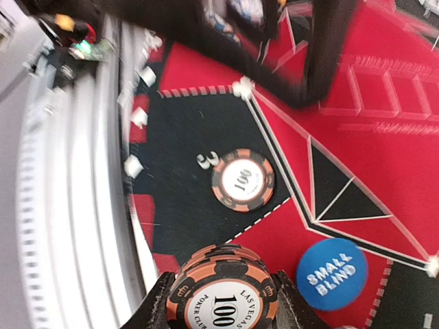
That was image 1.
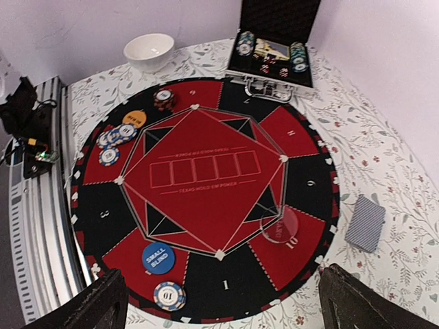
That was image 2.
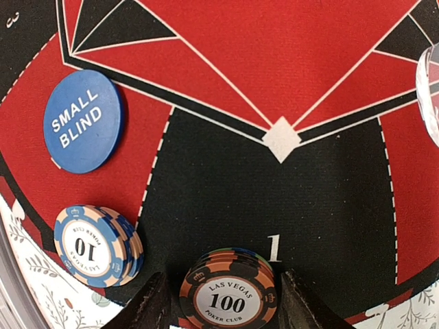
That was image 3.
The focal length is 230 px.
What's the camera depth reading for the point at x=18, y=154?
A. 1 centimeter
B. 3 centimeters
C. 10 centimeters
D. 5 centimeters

C

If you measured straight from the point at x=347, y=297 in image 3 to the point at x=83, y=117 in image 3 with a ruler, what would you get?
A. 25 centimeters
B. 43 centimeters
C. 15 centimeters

C

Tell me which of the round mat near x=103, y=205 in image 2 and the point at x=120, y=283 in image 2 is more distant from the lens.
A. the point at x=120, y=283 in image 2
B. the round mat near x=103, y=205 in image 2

B

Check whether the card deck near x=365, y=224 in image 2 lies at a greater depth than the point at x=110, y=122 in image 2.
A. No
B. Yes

A

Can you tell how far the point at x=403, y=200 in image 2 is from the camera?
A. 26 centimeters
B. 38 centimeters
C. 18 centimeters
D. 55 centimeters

B

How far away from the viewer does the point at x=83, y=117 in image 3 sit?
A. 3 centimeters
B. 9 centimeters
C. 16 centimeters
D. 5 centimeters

B

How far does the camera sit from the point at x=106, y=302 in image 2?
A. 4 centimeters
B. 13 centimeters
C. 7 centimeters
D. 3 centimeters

C

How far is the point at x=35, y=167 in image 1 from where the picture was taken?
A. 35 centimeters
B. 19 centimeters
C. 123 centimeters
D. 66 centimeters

B

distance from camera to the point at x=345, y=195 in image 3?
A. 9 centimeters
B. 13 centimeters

A

